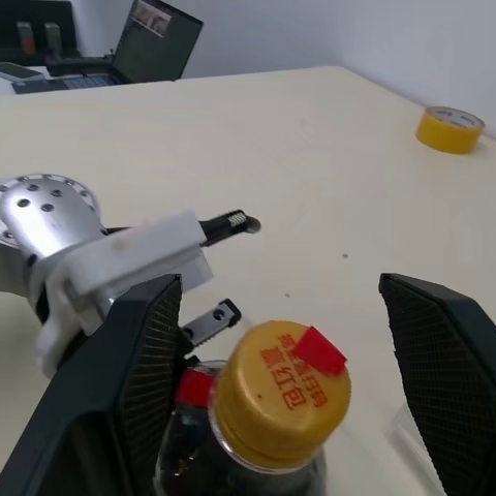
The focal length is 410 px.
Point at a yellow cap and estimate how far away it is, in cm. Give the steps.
Pixel: (278, 407)
Opposite edges: (230, 356), (327, 436)
Size in the image = √((327 − 230)² + (436 − 356)²) = 126 px
Actual size ≈ 2.6 cm
Distance from the camera = focal length × actual size / size in the image = 410 × 2.6 / 126 = 8.5 cm
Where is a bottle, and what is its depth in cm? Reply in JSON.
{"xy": [255, 415], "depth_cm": 8.3}
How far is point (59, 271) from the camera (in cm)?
14.1
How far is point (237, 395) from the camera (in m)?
0.086
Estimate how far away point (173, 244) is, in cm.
13.5
